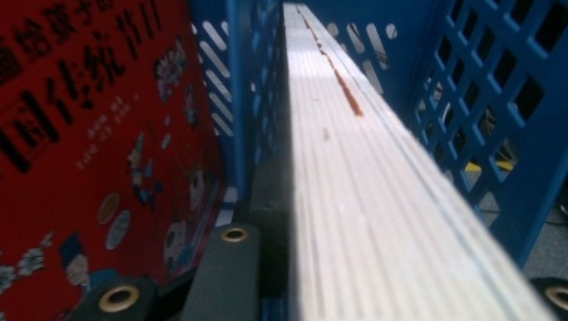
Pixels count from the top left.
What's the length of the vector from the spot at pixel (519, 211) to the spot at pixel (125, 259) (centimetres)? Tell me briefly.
14.3cm or so.
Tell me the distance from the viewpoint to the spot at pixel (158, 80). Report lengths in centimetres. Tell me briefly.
14.9cm or so.
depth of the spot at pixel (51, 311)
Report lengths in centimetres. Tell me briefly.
9.6cm from the camera.
